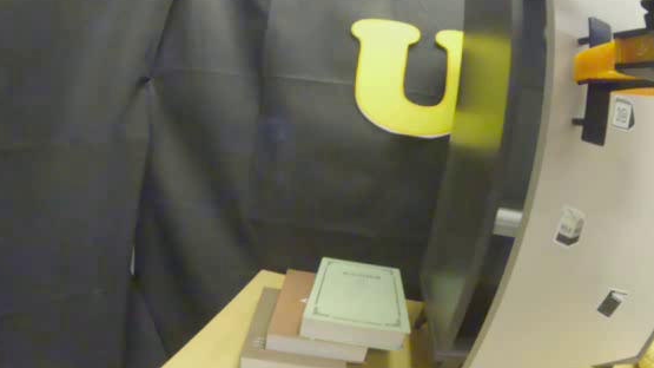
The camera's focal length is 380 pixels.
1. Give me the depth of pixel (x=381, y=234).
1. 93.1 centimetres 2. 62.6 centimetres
1.
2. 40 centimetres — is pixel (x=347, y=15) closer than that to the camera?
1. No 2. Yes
1.
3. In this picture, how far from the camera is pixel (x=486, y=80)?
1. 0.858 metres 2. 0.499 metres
2.
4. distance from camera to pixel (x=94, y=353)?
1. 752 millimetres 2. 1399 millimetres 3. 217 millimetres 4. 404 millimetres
1.
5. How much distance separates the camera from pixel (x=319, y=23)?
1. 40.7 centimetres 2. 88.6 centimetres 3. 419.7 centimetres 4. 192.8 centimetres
2.
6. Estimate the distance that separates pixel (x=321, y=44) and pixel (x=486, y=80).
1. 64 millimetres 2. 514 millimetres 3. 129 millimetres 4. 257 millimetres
2.
